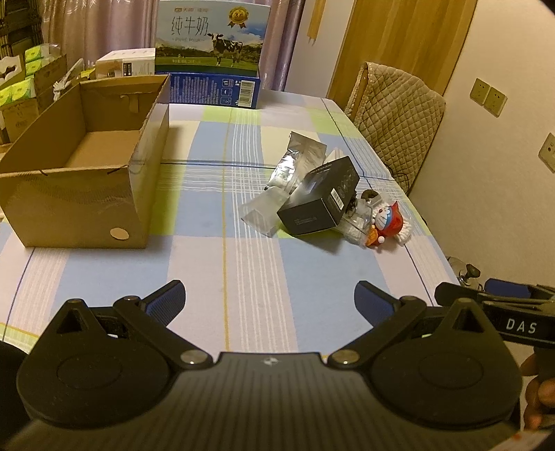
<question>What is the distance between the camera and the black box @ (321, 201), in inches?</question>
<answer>12.1 in</answer>
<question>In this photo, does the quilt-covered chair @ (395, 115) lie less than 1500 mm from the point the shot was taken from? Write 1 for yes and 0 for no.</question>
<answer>1</answer>
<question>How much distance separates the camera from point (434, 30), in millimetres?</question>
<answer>617 mm</answer>
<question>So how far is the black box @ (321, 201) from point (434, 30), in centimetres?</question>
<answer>92.1 cm</answer>
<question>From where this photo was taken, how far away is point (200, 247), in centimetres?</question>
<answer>32.5 cm</answer>
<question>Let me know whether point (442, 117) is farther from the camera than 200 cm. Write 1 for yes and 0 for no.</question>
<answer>0</answer>
